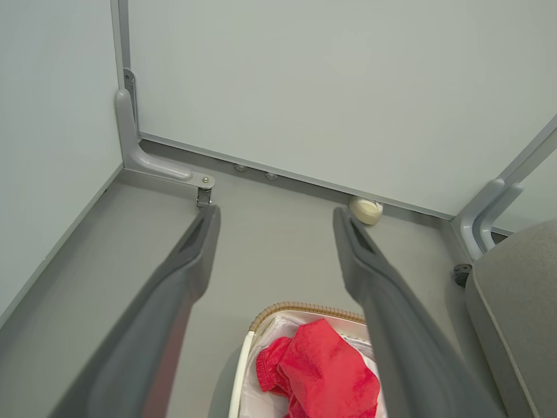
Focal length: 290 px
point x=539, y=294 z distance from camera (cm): 49.7
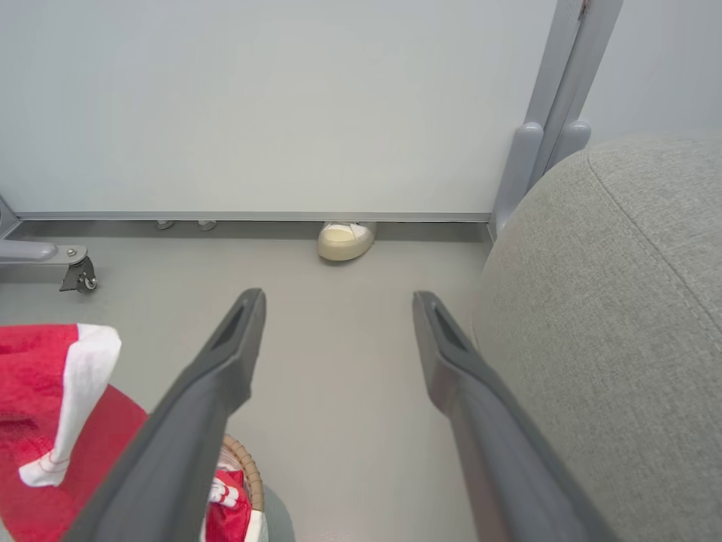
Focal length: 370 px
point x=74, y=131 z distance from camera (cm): 55.0
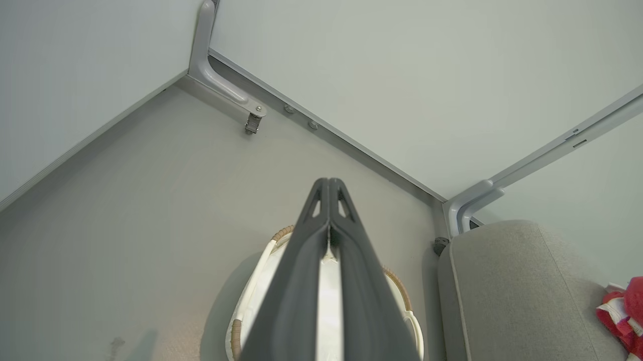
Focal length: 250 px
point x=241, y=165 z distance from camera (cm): 61.2
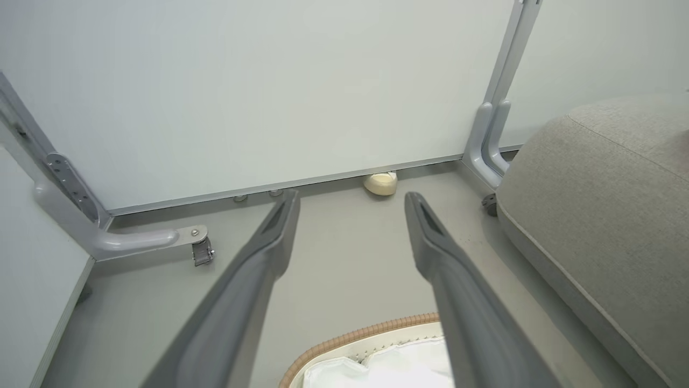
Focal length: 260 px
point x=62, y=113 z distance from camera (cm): 43.4
